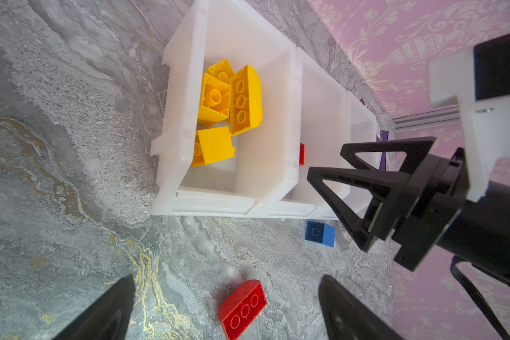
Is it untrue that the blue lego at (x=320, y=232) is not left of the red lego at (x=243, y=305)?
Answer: no
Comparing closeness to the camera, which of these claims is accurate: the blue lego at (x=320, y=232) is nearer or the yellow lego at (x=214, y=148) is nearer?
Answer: the yellow lego is nearer
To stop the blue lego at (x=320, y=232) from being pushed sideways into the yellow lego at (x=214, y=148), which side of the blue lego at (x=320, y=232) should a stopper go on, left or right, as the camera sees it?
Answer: left
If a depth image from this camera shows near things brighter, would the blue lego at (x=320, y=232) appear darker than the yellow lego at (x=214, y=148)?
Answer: yes
